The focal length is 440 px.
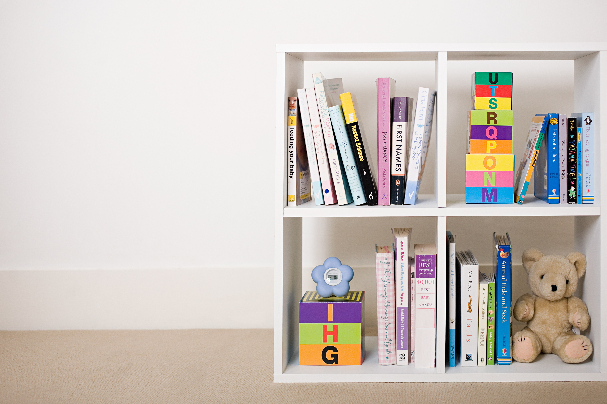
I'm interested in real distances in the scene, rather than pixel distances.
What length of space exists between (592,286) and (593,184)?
264 millimetres

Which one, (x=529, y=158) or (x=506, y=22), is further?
(x=506, y=22)

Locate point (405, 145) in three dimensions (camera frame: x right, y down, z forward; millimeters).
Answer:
(264, -146, 1139)

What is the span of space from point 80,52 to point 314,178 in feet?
3.22

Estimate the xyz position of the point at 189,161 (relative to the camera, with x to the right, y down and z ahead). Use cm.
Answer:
(-40, -14, 153)

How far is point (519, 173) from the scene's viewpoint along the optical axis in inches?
47.1

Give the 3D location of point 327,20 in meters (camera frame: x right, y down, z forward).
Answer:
(0.08, -0.61, 1.47)

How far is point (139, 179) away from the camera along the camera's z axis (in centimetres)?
153

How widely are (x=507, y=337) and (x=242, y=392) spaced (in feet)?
2.27

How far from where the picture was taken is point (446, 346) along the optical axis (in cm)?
117

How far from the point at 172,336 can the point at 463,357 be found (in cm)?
91

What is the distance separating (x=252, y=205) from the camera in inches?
60.6

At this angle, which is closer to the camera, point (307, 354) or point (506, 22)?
point (307, 354)

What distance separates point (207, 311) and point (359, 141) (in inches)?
32.7

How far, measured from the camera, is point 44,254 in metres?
1.56

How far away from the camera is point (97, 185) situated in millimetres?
1540

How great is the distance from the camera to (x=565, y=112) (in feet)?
4.89

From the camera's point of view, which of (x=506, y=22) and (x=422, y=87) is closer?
(x=422, y=87)

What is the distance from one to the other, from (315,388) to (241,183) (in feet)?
2.39

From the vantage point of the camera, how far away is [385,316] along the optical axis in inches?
44.9

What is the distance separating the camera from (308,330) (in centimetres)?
116
